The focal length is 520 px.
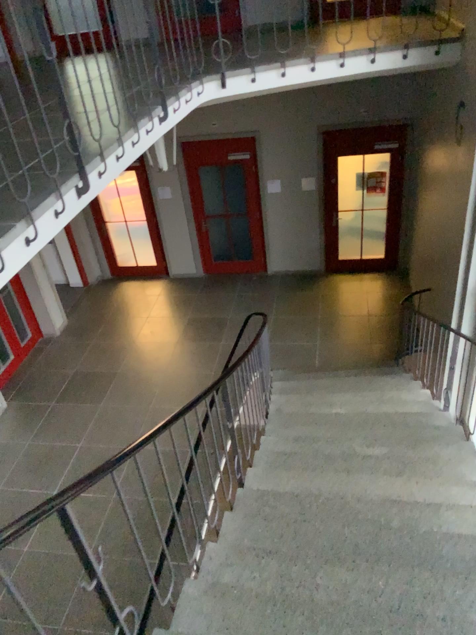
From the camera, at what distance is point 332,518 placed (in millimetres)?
2885

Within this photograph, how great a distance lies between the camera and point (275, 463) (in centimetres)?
366

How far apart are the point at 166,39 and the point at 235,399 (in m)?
2.71

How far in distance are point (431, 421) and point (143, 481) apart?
332cm

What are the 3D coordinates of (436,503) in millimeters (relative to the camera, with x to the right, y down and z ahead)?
(1142, 1104, 2998)

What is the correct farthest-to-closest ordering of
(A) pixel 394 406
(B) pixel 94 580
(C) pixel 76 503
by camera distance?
(A) pixel 394 406
(B) pixel 94 580
(C) pixel 76 503

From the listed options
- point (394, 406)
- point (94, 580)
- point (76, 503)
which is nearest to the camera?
point (76, 503)

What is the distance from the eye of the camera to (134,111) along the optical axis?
351 cm

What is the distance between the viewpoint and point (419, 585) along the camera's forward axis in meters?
2.33

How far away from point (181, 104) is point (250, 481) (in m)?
2.93

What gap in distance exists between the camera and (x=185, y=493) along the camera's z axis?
7.69 feet

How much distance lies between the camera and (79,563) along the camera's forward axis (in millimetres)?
1509

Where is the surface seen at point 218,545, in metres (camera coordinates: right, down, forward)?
(-0.09, 1.18, 2.63)

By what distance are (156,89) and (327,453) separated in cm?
294

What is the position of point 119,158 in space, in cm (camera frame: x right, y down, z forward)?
(-78, -100, 345)

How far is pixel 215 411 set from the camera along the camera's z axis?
2889 mm

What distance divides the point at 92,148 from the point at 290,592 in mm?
2568

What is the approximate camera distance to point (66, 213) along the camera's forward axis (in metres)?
2.74

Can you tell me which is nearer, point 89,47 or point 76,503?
point 76,503

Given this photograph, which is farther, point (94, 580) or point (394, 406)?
point (394, 406)

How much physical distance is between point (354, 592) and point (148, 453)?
112cm

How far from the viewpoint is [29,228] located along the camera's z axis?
8.03ft
